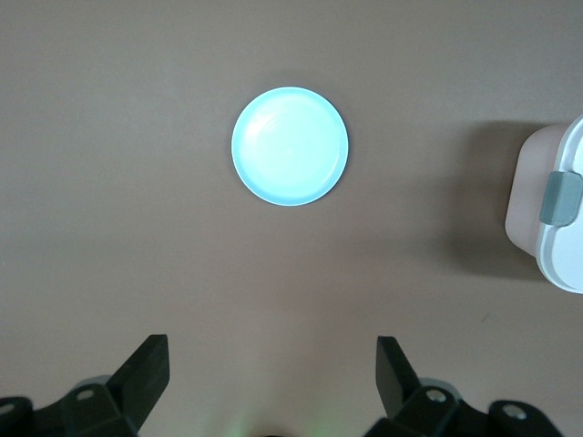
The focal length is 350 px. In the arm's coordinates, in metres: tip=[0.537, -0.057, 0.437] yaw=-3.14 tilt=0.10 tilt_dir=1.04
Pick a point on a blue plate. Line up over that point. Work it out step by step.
Blue plate: pixel (290, 137)
Spot straight below the gripper: (301, 213)
Error right in the picture ≈ -0.017 m
Error up in the picture ≈ 0.127 m
Picture right, in the arm's axes = (cos(yaw), sin(yaw)) = (cos(-3.14), sin(-3.14)) = (-1.000, -0.002)
Picture up, in the arm's axes = (-sin(yaw), cos(yaw)) = (0.002, -1.000)
Move = error right × picture right + error up × picture up = -0.017 × (-1.000, -0.002) + 0.127 × (0.002, -1.000) = (0.017, -0.127) m
Goal = tip + move = (0.537, -0.057) + (0.017, -0.127) = (0.554, -0.184) m
Length of the move = √(0.017² + (-0.127)²) = 0.128 m
Lined up before the move (within 0.02 m)? 0.128 ≥ 0.02, so no
